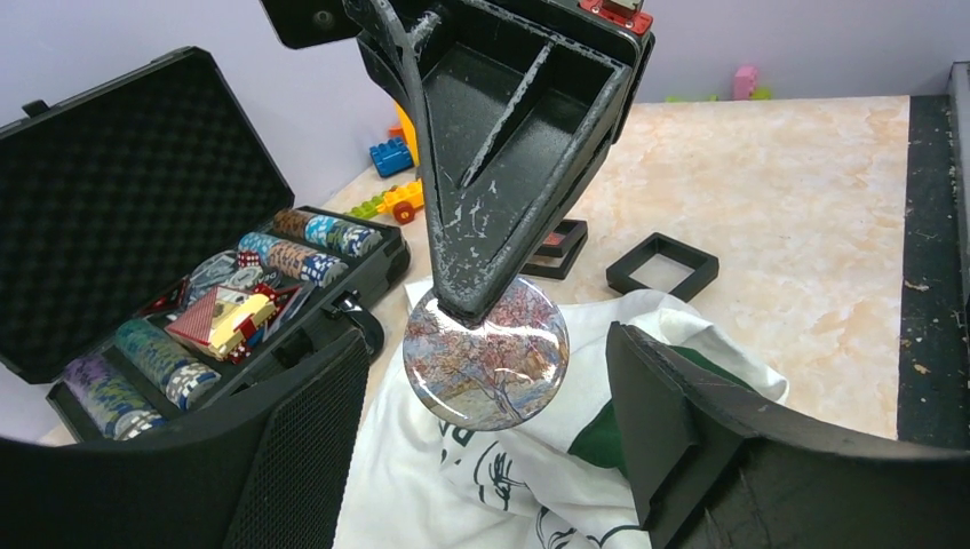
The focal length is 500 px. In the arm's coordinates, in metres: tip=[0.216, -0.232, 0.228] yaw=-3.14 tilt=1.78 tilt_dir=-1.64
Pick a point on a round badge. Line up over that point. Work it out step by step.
Round badge: at (486, 371)
Going straight down, the gripper lands at: (492, 338)
Error right in the image: about 0.001 m
Error up in the image: about -0.021 m
Image right, in the arm's axes = (cos(yaw), sin(yaw)) = (cos(-3.14), sin(-3.14)) = (-1.000, -0.002)
Image up, in the arm's axes = (-sin(yaw), cos(yaw)) = (0.002, -1.000)
Move = error right * image right + error up * image up = 0.001 * (-1.000, -0.002) + (-0.021) * (0.002, -1.000) = (-0.001, 0.021) m
Target = tip + move = (0.216, -0.232) + (-0.001, 0.021) = (0.215, -0.211) m
Distance to move = sqrt((-0.001)^2 + 0.021^2) = 0.021 m
Lined up already (within 0.02 m)? 0.021 >= 0.02, so no
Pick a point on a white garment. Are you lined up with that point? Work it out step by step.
White garment: at (453, 488)
Going straight down, the gripper lands at: (492, 338)
Error right in the image: about -0.090 m
Error up in the image: about 0.074 m (measured parallel to the ground, though from here the point appears below the landing spot)
Image right, in the arm's axes = (cos(yaw), sin(yaw)) = (cos(-3.14), sin(-3.14)) = (-1.000, -0.002)
Image up, in the arm's axes = (-sin(yaw), cos(yaw)) = (0.002, -1.000)
Move = error right * image right + error up * image up = -0.090 * (-1.000, -0.002) + 0.074 * (0.002, -1.000) = (0.090, -0.074) m
Target = tip + move = (0.216, -0.232) + (0.090, -0.074) = (0.306, -0.306) m
Distance to move = sqrt(0.090^2 + (-0.074)^2) = 0.117 m
Lined up (within 0.02 m)? 0.117 >= 0.02, so no
